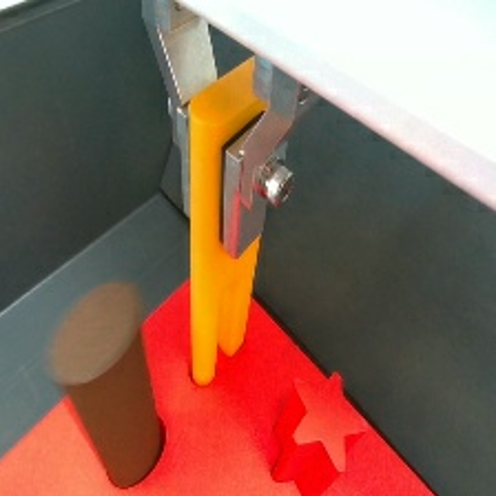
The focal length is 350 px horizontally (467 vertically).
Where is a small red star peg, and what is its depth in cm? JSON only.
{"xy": [315, 430], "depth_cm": 16.3}
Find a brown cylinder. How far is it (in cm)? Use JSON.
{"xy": [98, 353], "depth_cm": 11.2}
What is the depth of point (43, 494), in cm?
18.2
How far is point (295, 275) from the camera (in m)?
0.283
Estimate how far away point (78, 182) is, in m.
0.303
